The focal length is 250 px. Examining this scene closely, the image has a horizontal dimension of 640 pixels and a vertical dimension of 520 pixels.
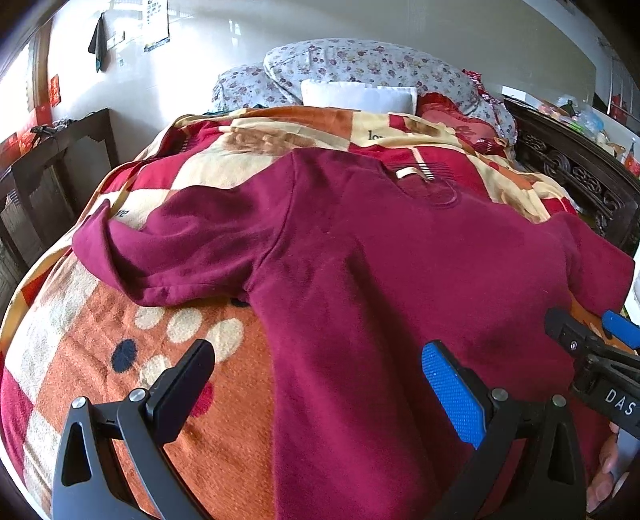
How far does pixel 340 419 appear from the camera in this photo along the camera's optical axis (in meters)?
0.125

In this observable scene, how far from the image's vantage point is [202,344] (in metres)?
0.096

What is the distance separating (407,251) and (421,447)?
0.157 meters

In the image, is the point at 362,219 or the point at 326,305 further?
the point at 362,219

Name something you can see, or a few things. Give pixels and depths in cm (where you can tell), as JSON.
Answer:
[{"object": "white pillow", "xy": [360, 96], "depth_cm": 65.2}, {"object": "dark table", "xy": [60, 160]}, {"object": "dark red short-sleeved shirt", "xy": [380, 260], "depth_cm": 20.3}]

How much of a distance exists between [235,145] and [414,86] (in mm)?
770

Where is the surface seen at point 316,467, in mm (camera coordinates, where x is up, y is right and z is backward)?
(-114, -1, -107)

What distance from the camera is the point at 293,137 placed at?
0.380 meters

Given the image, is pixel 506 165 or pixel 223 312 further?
pixel 506 165

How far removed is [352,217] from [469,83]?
40.97 inches

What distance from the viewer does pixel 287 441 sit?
118 mm

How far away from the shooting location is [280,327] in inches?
6.35

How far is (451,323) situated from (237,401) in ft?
0.548

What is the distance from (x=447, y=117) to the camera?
68.8 centimetres

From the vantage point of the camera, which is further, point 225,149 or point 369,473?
point 225,149

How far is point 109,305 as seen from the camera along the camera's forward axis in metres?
0.177

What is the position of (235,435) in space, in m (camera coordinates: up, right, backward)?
(-0.107, -0.054, -0.125)

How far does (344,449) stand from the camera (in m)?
0.114
